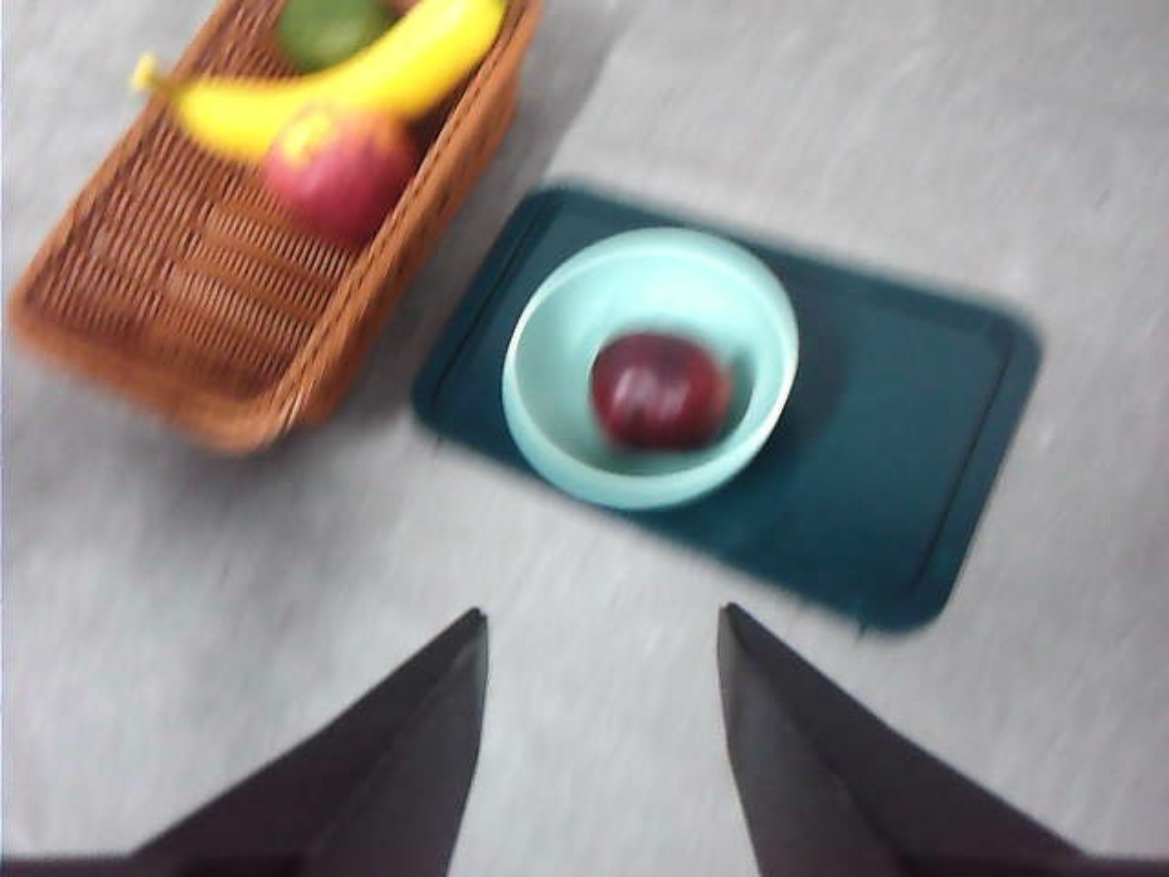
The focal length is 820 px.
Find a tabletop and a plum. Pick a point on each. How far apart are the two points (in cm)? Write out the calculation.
Tabletop: at (220, 603), depth ≈ 40.2 cm
Plum: at (658, 391), depth ≈ 33.2 cm
Gap across the image ≈ 23.1 cm
Depth gap = 40.2 - 33.2 = 7.0 cm
Straight-line distance = √(gap across the image² + depth gap²) = √(23.1² + 7.0²) = 24.1 cm
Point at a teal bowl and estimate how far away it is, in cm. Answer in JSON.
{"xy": [548, 412], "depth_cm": 36.1}
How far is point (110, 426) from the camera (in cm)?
45.4
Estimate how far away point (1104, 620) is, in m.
0.32
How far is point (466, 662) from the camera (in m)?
0.10
